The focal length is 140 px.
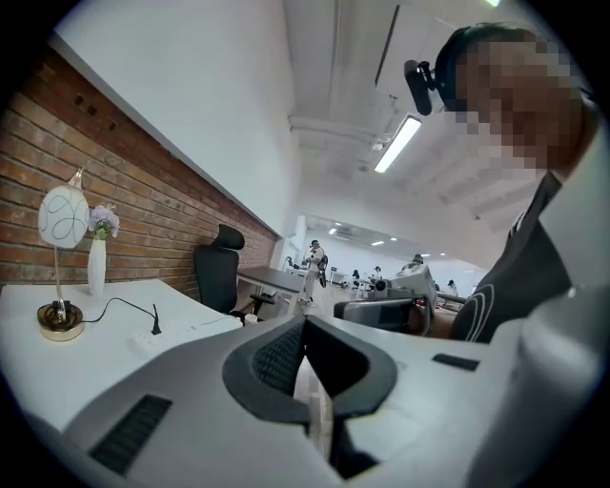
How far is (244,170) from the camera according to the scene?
1054 millimetres

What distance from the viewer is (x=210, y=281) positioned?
0.91 meters

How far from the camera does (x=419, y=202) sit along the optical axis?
10.241 ft

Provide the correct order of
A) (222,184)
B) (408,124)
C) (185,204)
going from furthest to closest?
1. (408,124)
2. (222,184)
3. (185,204)

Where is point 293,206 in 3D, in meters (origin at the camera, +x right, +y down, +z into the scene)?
(-0.305, -0.847, 3.195)

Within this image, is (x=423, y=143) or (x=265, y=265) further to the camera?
(x=265, y=265)

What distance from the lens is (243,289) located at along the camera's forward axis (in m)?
2.04

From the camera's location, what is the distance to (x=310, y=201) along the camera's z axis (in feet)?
10.62

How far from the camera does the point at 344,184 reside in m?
3.21

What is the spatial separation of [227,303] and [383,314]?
4.181 feet

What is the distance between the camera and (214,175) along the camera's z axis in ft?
2.49

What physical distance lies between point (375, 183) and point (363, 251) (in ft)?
8.06

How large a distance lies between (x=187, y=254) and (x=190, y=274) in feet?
0.57

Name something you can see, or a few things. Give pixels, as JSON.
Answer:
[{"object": "lamp", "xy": [61, 216]}]

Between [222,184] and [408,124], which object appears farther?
[408,124]

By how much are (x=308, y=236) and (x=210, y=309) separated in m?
4.50

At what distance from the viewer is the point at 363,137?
160.1cm

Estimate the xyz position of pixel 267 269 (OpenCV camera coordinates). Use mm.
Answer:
(-628, 411, 2244)
